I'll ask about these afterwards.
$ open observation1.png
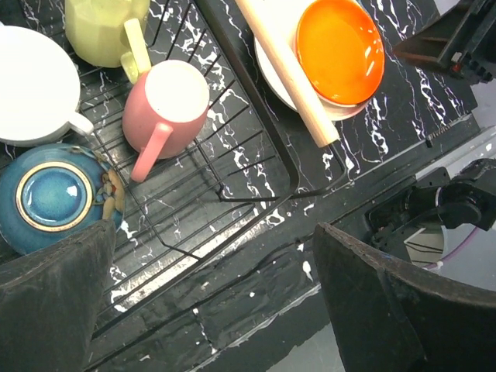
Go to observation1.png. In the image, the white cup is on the left.
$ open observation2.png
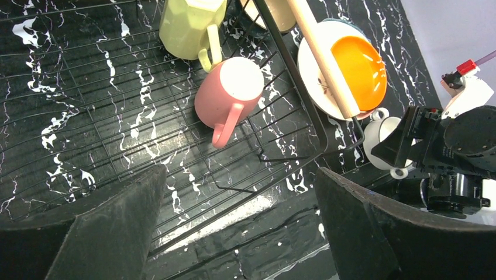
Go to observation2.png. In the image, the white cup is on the right.
